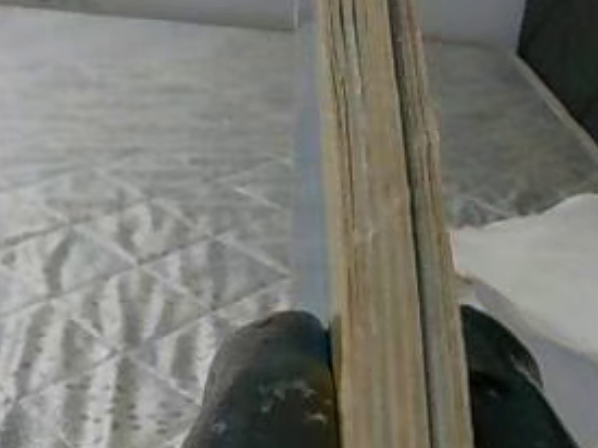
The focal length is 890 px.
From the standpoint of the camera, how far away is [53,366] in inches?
25.86

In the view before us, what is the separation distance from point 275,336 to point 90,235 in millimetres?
767

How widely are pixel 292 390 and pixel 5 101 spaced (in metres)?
1.069

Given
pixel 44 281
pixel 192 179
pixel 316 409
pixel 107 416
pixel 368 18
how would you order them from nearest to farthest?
pixel 316 409 → pixel 368 18 → pixel 107 416 → pixel 44 281 → pixel 192 179

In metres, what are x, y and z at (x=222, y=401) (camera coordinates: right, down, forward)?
(-0.006, 0.015, 0.073)

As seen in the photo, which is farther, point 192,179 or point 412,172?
point 192,179

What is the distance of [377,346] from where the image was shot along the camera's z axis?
0.218 feet

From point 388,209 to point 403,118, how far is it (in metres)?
0.011

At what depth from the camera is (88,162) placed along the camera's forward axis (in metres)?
0.950

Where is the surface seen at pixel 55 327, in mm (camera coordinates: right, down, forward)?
(-193, 82, 700)

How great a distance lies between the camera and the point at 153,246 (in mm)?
820

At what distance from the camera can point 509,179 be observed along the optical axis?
40.49 inches

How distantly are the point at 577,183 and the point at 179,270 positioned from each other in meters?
0.509

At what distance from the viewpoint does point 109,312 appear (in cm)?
72.5

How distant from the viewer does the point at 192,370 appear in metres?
0.670

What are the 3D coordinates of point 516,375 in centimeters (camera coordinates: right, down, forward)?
(1.8, 1.3, 7.3)

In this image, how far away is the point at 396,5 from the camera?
91mm

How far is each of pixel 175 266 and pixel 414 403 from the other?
0.741m

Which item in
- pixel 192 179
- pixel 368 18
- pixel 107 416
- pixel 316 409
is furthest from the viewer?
pixel 192 179

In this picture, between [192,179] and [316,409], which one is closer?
[316,409]

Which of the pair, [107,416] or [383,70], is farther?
[107,416]

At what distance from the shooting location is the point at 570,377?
1.730 feet
